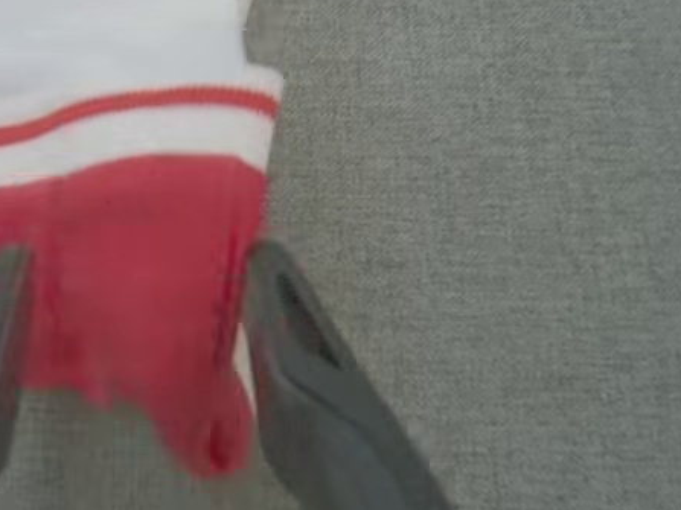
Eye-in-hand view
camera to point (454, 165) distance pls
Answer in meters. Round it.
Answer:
0.15 m from the camera.
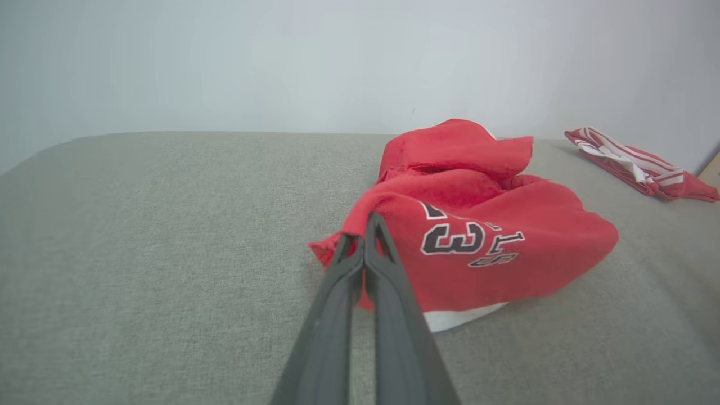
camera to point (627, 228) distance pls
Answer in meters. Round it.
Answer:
0.30 m from the camera.
